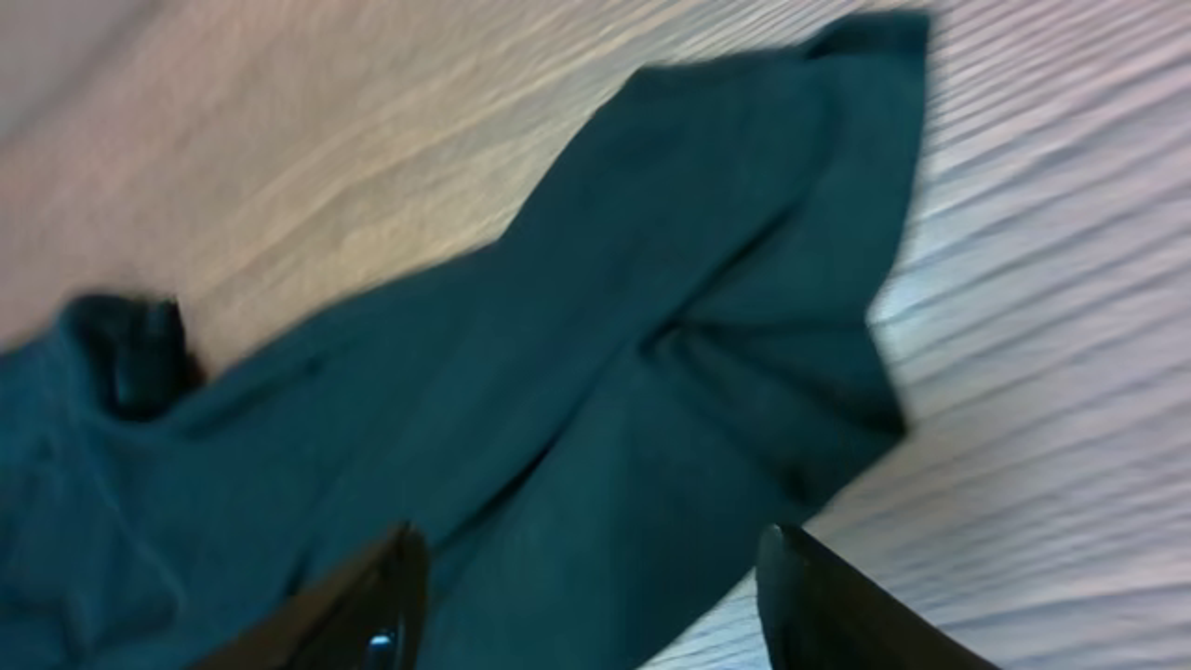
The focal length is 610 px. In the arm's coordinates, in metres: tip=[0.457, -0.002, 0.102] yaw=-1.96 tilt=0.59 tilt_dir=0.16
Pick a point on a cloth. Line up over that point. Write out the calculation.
Cloth: at (602, 397)
Where the gripper would land: (701, 461)
Offset right in the picture ≈ -0.034 m
Offset up in the picture ≈ 0.020 m
Picture right, in the arm's axes = (cos(yaw), sin(yaw)) = (cos(-1.96), sin(-1.96)) = (-0.379, -0.925)
Picture up, in the arm's axes = (-sin(yaw), cos(yaw)) = (0.925, -0.379)
Move = offset right × picture right + offset up × picture up = -0.034 × (-0.379, -0.925) + 0.020 × (0.925, -0.379) = (0.031, 0.024) m
Goal = tip + move = (0.457, -0.002) + (0.031, 0.024) = (0.488, 0.022) m
Length of the move = √(0.031² + 0.024²) = 0.039 m
Lined up before moving (within 0.02 m)? 0.039 ≥ 0.02, so no
